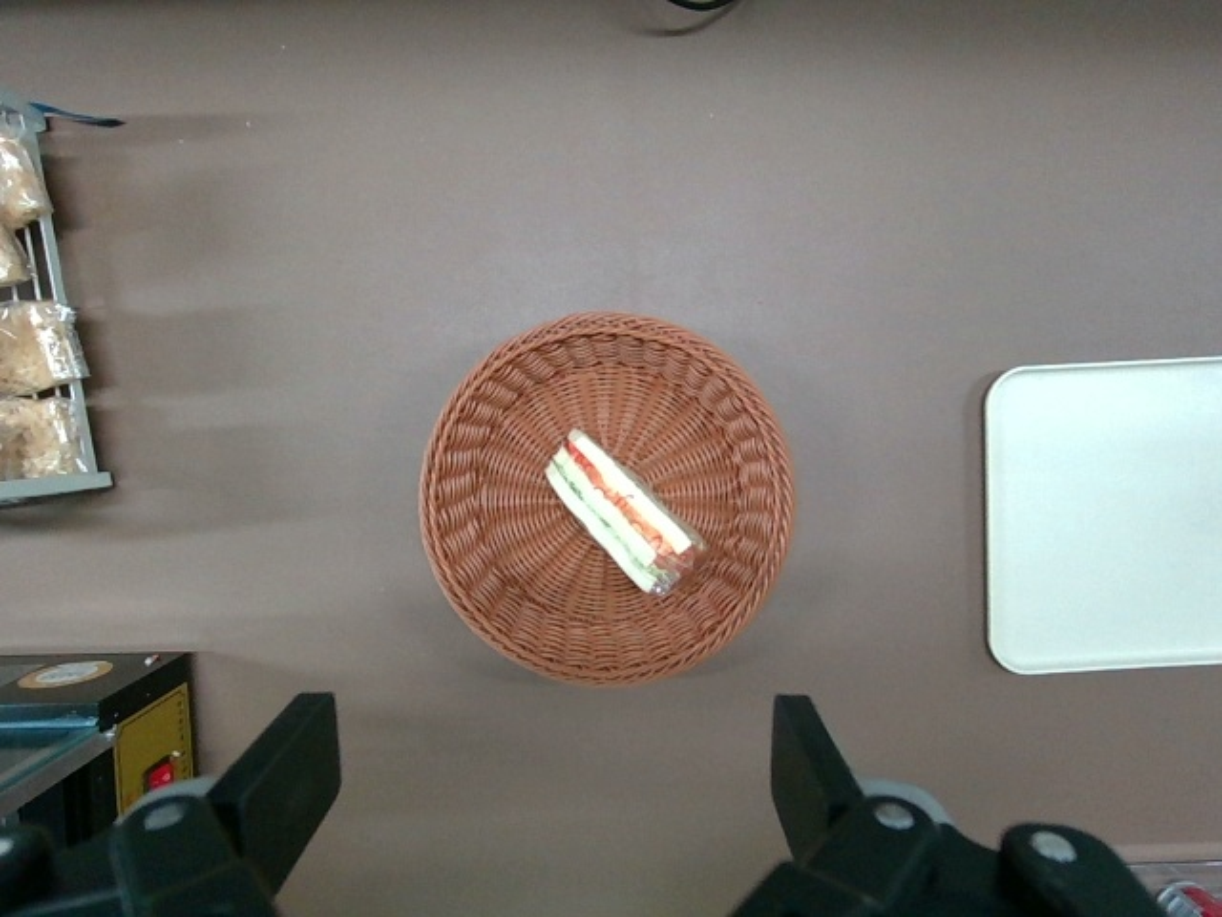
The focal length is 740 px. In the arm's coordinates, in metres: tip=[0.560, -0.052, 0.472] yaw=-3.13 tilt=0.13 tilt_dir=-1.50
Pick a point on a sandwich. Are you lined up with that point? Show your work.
Sandwich: at (621, 512)
Going straight down, the gripper lands at: (601, 519)
Error right in the picture ≈ 0.014 m
Error up in the picture ≈ 0.006 m
Picture right, in the arm's axes = (cos(yaw), sin(yaw)) = (cos(-3.13), sin(-3.13)) = (-1.000, -0.012)
Picture up, in the arm's axes = (-sin(yaw), cos(yaw)) = (0.012, -1.000)
Move = error right · picture right + error up · picture up = 0.014 · (-1.000, -0.012) + 0.006 · (0.012, -1.000) = (-0.014, -0.006) m
Goal = tip + move = (0.560, -0.052) + (-0.014, -0.006) = (0.546, -0.058) m
Length of the move = √((-0.014)² + (-0.006)²) = 0.015 m
Lined up (within 0.02 m)? 0.015 < 0.02, so yes
